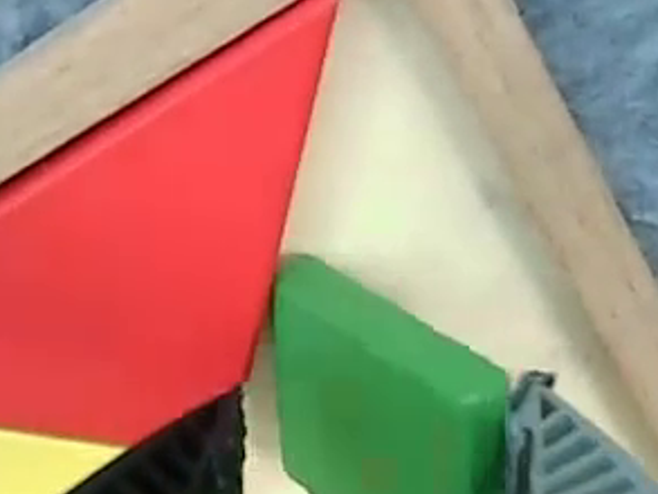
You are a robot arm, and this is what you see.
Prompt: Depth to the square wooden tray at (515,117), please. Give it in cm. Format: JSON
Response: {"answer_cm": 12}

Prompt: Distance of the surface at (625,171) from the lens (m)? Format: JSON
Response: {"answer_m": 0.14}

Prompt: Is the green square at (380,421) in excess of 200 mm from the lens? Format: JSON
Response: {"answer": false}

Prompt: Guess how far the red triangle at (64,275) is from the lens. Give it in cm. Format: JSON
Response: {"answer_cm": 13}

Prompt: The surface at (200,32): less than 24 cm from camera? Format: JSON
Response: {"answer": true}

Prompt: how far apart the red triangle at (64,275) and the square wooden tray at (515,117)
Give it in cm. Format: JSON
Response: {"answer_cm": 6}

